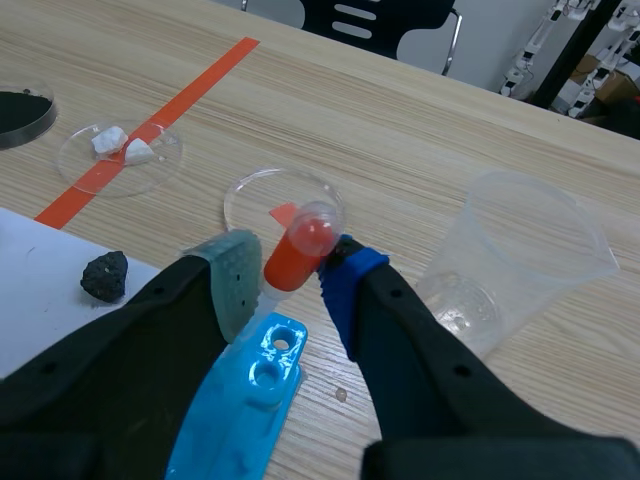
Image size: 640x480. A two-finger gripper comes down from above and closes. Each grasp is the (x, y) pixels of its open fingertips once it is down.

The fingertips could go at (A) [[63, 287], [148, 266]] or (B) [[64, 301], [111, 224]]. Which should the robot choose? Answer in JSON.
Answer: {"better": "A", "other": "slips"}

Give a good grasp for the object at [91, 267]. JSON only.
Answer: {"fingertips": [[63, 299], [149, 263]]}

